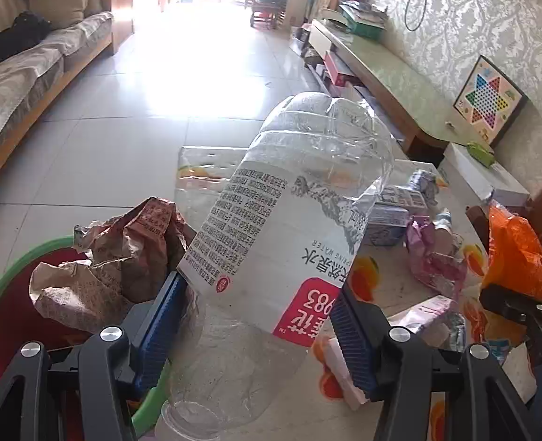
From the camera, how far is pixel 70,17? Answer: 116.3 cm.
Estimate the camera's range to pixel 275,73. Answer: 185.4 cm.
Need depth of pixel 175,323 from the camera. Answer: 9.4 cm.
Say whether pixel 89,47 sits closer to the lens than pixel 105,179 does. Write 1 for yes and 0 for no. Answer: 0
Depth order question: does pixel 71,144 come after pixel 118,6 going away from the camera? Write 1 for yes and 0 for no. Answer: 0
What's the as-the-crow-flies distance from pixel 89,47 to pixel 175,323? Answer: 193.7 cm.
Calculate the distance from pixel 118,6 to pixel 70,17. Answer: 63.4 cm.
